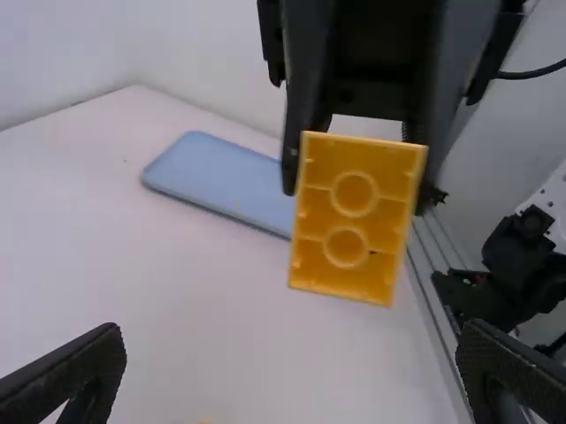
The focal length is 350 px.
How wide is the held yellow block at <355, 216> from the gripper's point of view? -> Roughly 1.3 inches.
